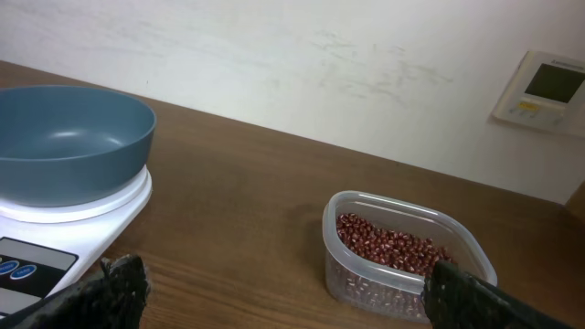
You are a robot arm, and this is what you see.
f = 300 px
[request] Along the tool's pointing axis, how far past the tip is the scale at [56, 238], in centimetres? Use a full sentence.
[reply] Counting only the direction the gripper points, the scale at [56, 238] is ahead of the jaw tips by 13.5 cm.
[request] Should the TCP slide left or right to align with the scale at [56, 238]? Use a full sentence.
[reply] The lateral correction needed for the scale at [56, 238] is to the left.
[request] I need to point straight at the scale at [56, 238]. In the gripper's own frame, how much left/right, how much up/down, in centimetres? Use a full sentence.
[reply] To line the gripper up with the scale at [56, 238] in its own frame, it should move 20.7 cm left and 9.7 cm down.
